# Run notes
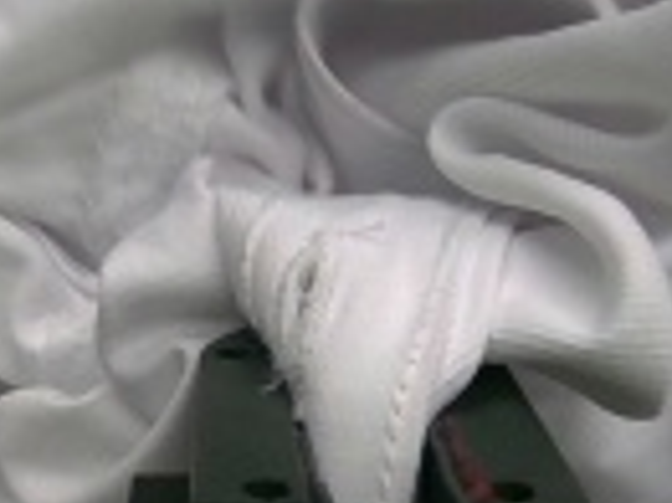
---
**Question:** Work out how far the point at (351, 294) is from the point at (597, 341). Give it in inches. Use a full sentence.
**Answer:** The segment joining the point at (351, 294) and the point at (597, 341) has a length of 0.9 inches.

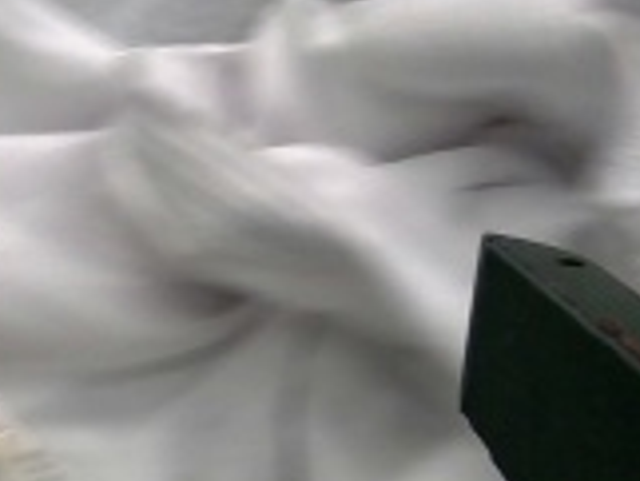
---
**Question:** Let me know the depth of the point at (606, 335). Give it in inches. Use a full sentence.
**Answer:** The picture puts the point at (606, 335) at a depth of 3.2 inches.

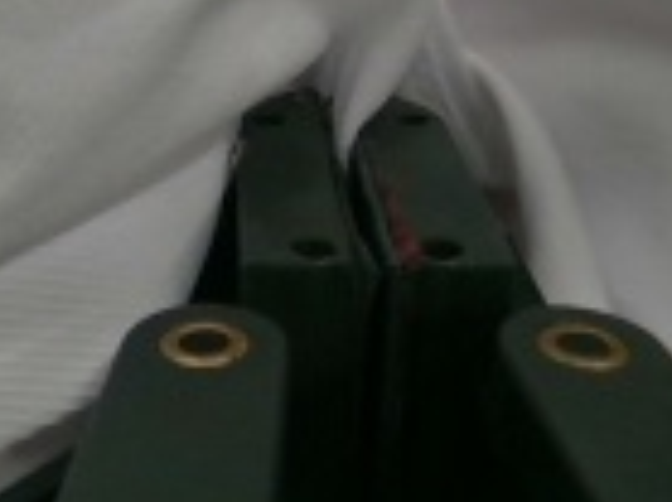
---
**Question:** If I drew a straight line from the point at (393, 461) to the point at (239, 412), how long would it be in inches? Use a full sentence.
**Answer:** Measured point to point, the point at (393, 461) and the point at (239, 412) are 0.9 inches apart.

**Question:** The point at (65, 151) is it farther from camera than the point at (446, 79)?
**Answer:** No

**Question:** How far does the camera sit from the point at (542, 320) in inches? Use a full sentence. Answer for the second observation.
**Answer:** The point at (542, 320) appears at a camera distance of 3.5 inches.

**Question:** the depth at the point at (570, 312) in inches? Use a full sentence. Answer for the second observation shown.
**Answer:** The distance from the camera to the point at (570, 312) is 3.4 inches.

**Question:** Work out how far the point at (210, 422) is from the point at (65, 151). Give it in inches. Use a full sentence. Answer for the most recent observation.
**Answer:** Going straight from the point at (210, 422) to the point at (65, 151) covers 1.6 inches.

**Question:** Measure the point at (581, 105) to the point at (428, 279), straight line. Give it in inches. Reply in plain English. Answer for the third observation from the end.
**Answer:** Straight-line distance, the point at (581, 105) to the point at (428, 279): 1.1 inches.

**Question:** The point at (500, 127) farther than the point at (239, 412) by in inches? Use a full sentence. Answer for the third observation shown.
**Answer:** With the point at (239, 412) set to zero depth, the point at (500, 127) sits at 2.0 inches.

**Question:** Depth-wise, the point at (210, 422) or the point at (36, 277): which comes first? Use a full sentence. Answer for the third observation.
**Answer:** Depth-wise, of the point at (210, 422) and the point at (36, 277), the nearer is the point at (210, 422).

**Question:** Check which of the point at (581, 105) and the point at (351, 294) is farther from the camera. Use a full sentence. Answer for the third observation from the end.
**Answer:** Between the point at (581, 105) and the point at (351, 294), the greater distance from the camera belongs to the point at (581, 105).

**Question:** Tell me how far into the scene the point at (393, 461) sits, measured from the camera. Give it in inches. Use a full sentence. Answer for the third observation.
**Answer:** The scene depth at the point at (393, 461) is 3.3 inches.

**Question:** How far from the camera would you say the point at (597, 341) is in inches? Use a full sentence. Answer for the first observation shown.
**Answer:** From where the picture was taken, the point at (597, 341) is about 3.9 inches away.

